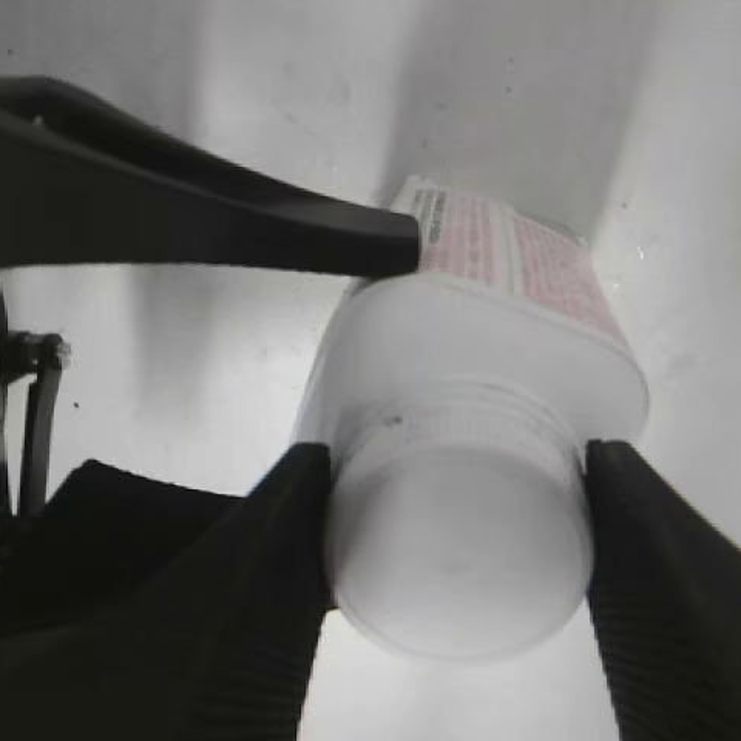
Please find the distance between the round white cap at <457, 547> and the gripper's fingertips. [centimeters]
Roughly 1.6 cm.

